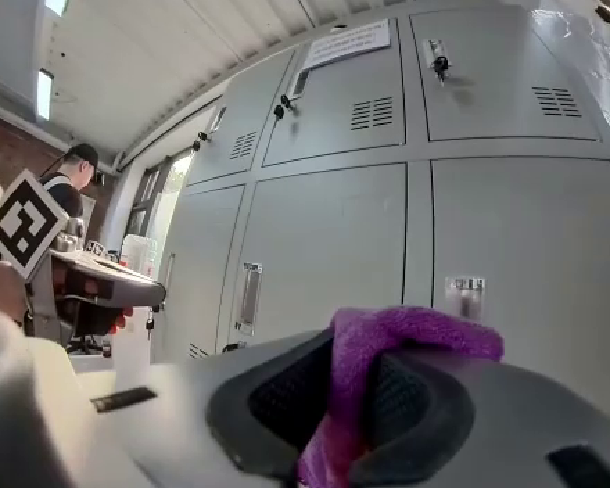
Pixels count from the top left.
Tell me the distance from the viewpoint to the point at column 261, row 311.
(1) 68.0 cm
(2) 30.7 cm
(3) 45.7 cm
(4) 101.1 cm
2
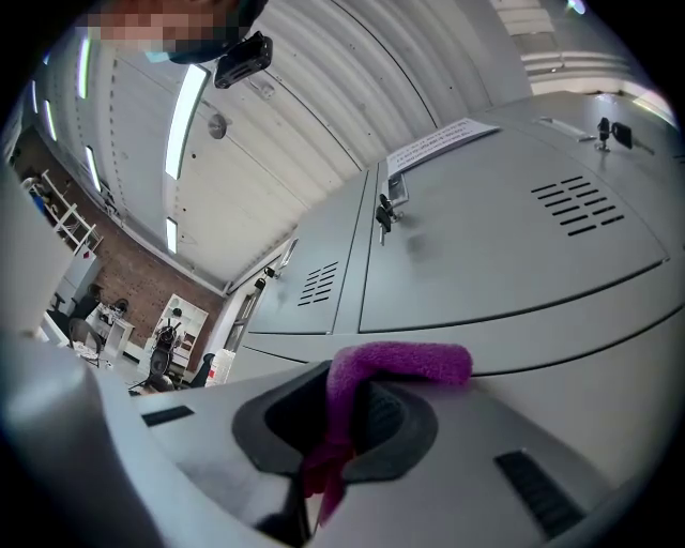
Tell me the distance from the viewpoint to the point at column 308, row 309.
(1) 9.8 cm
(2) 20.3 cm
2
